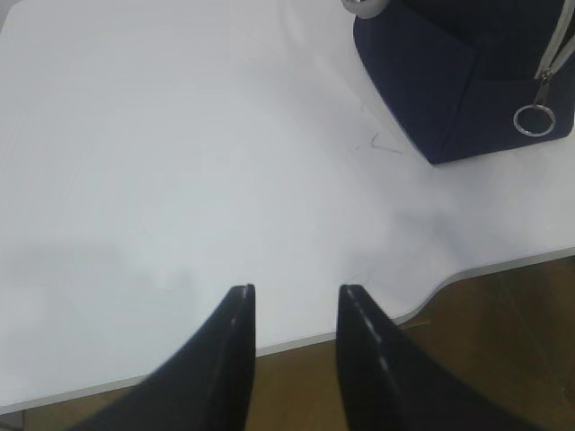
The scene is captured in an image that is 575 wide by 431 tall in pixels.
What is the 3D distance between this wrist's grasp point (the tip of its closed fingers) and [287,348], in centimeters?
24.7

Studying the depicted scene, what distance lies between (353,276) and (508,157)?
208mm

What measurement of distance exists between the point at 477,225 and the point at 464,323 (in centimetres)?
76.7

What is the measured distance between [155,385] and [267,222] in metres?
0.351

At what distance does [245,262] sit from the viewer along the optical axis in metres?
0.399

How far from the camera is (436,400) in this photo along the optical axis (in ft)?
0.224

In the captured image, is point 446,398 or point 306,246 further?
point 306,246

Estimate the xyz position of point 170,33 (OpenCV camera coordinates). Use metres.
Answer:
(-0.164, -0.234, 0.623)

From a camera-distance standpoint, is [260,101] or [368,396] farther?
[260,101]

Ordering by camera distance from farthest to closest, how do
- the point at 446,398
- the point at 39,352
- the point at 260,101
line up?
the point at 260,101, the point at 39,352, the point at 446,398

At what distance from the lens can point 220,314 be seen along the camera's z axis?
0.098 metres

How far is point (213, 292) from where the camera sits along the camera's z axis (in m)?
0.385

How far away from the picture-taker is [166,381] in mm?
74

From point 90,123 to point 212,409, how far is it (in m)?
0.523

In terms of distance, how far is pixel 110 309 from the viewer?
38.1cm

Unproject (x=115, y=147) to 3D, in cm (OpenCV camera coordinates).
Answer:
(-19.3, -6.0, 49.7)

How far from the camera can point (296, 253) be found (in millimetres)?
401

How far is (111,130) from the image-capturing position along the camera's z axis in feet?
1.685

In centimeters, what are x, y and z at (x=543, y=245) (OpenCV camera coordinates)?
(22.3, 3.9, 38.9)

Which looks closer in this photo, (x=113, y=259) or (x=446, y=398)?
(x=446, y=398)

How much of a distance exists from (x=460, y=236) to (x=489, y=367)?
2.546 ft

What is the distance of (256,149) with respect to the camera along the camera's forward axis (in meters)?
0.480

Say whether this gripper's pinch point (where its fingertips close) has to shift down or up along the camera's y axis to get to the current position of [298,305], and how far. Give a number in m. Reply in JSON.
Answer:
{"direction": "down", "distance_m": 0.053}

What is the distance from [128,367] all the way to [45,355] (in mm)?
72

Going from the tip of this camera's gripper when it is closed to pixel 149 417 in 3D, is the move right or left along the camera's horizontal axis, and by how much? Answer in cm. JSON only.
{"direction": "left", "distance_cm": 2.2}

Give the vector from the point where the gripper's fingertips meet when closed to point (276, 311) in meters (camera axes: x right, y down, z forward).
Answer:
(-0.012, 0.057, 0.251)

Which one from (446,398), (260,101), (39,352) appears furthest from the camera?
(260,101)
